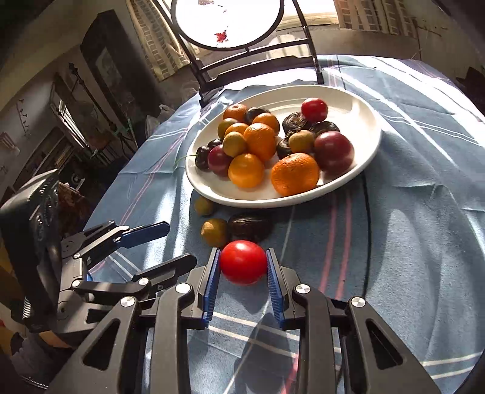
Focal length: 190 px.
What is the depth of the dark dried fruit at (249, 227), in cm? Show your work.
Actual size ≈ 3.6 cm
Edge pixels: (229, 227), (271, 227)
Apparent size = 271 - 229 = 42 px
Distance from the camera = focal length · actual size / apparent size = 190 · 3.6 / 42 = 16.3 cm
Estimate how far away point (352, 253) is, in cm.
12.8
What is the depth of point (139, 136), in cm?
157.4
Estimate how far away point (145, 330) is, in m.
0.06
